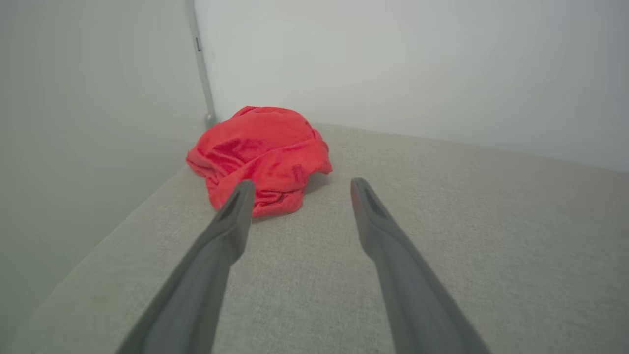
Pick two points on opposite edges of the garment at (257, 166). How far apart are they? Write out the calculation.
Physical span ≈ 15.5 cm
Endpoints: (209, 196), (317, 130)
Span in the image = √((317 − 209)² + (196 − 130)²) = 127 px
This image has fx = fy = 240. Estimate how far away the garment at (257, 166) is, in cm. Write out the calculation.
Distance = focal length × physical span ÷ span in the image = 240 × 15.5 ÷ 127 = 29.3 cm
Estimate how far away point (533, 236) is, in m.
0.25
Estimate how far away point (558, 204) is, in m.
0.29
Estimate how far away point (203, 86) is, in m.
0.73
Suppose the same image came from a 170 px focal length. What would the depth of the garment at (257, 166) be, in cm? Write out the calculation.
Distance = focal length × physical span ÷ span in the image = 170 × 15.5 ÷ 127 = 20.7 cm
